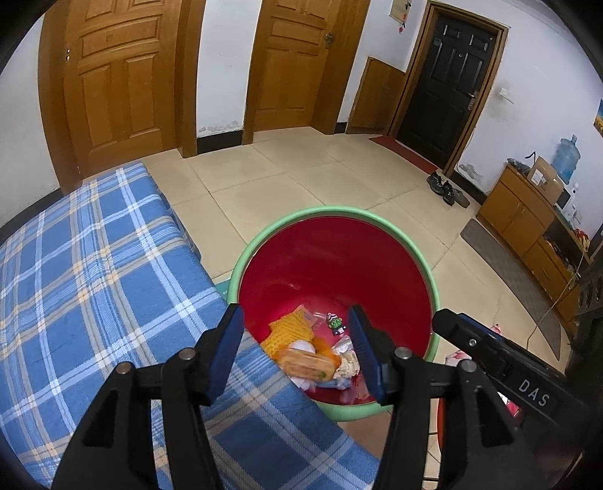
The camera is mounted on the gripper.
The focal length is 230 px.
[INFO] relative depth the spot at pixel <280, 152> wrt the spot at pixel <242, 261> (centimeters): 135
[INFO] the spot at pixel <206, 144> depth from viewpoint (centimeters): 138
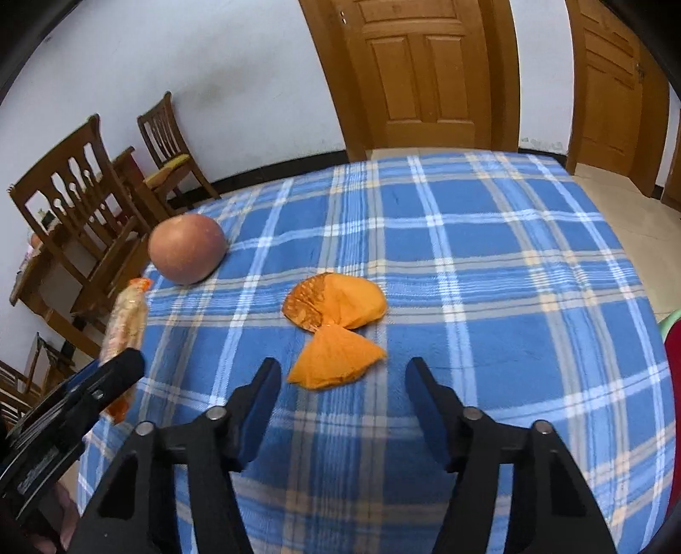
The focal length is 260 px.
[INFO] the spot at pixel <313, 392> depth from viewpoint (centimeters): 14
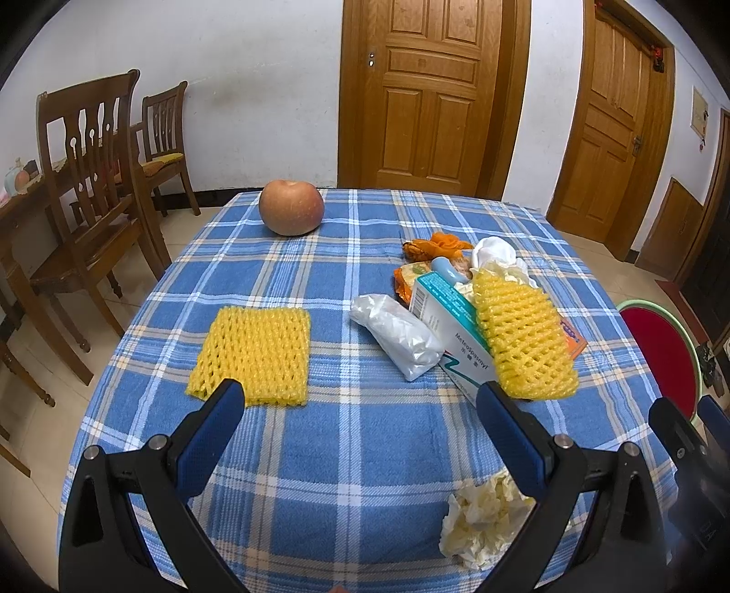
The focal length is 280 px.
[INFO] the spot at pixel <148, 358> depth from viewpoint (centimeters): 18
